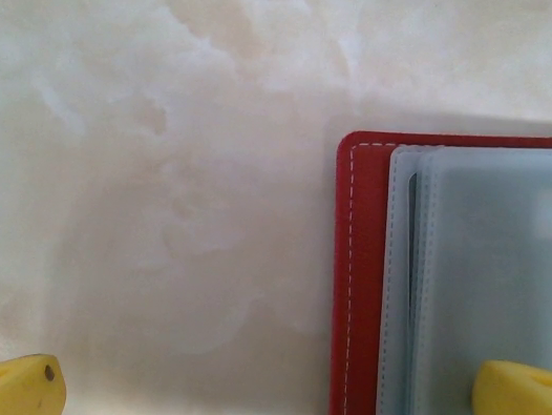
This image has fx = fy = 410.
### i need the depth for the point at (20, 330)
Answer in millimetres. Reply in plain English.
The depth of the point at (20, 330) is 105 millimetres.

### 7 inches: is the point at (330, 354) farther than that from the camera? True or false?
False.

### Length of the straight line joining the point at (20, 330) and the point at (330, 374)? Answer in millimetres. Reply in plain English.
The point at (20, 330) and the point at (330, 374) are 82 millimetres apart.

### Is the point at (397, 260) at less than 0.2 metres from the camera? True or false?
True.

